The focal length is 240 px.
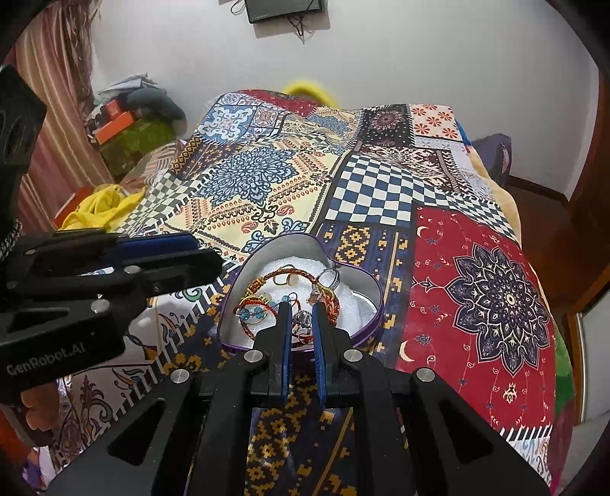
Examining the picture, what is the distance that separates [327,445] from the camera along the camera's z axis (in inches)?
3.76

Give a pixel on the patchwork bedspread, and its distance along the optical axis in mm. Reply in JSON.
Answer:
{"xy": [267, 183], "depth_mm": 265}

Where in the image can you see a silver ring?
(331, 277)

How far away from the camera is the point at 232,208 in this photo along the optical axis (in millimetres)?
243

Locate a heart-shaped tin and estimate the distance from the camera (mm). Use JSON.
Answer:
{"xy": [357, 282], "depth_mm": 141}

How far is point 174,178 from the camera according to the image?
439 millimetres

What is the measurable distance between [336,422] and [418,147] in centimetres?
53.5

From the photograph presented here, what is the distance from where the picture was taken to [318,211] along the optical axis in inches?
9.36

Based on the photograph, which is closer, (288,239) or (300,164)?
(288,239)

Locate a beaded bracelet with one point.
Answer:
(252,313)

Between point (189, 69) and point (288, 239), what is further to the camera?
point (189, 69)

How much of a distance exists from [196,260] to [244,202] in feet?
0.51

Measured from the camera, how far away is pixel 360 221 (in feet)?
0.71

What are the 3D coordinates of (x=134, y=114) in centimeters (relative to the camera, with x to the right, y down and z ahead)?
(-107.2, -90.4, 107.0)

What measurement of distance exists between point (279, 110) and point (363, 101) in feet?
2.84

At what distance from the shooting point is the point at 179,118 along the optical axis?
4.499ft

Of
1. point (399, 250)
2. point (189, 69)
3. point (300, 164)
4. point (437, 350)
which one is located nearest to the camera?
point (437, 350)

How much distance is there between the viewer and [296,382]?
0.13m

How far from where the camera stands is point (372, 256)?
18.8cm

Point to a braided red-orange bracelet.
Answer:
[294, 273]

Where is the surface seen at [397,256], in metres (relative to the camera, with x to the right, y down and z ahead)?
(0.082, 0.004, 0.182)

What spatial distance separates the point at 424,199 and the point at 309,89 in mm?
1202
